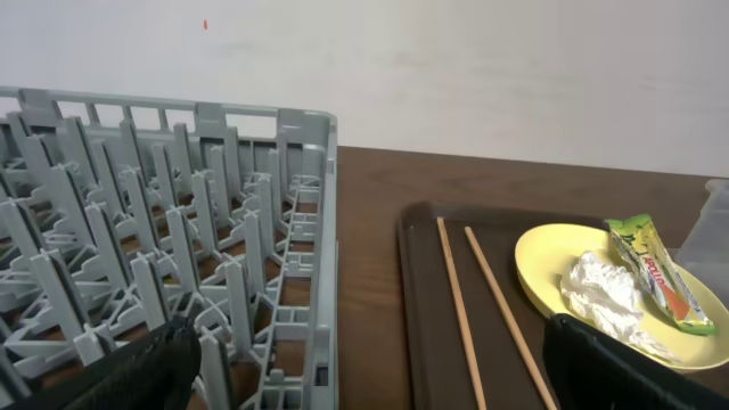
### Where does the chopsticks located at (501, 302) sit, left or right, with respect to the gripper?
right

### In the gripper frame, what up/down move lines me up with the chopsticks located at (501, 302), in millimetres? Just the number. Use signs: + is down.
153

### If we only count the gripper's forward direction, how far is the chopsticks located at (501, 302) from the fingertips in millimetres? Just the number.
190

